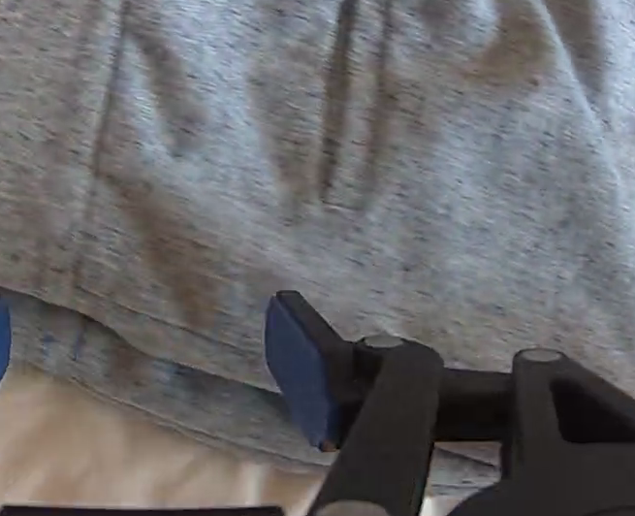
the spot at pixel (299, 251) depth value:
20 centimeters
closest to lens, the spot at pixel (398, 0) or the spot at pixel (64, 306):
the spot at pixel (64, 306)
the spot at pixel (31, 153) depth estimate:
17 centimeters
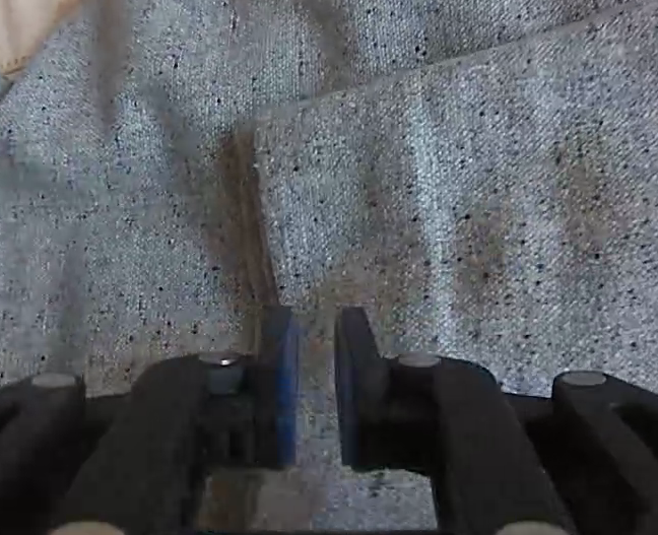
the spot at pixel (149, 321) depth value:
21 centimeters
closest to lens, the spot at pixel (131, 293) or the spot at pixel (582, 320):
the spot at pixel (582, 320)
the spot at pixel (446, 201) depth estimate:
19 centimeters
